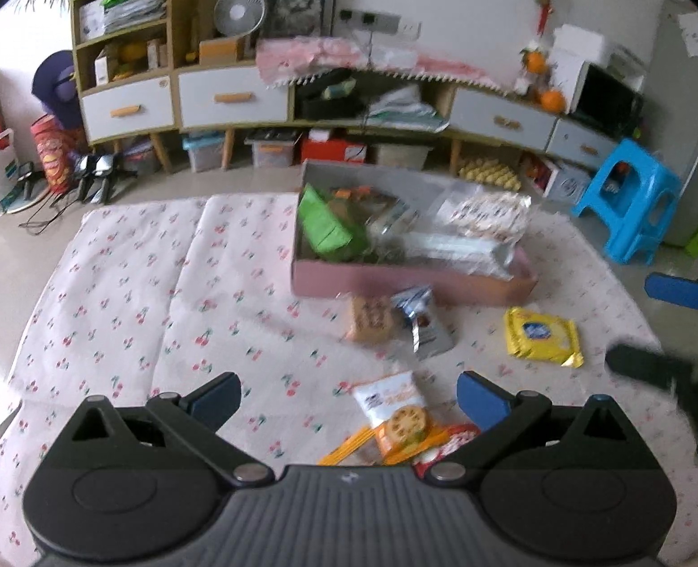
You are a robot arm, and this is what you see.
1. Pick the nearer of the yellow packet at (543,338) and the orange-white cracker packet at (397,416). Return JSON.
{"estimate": "orange-white cracker packet"}
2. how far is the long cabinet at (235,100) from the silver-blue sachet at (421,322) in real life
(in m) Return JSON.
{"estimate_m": 0.955}
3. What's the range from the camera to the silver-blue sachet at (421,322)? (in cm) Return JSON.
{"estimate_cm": 28.5}
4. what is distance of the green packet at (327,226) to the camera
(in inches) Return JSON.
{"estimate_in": 9.5}
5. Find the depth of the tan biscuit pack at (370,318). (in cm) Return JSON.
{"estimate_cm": 27.2}
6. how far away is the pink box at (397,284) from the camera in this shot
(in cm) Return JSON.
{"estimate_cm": 29.7}
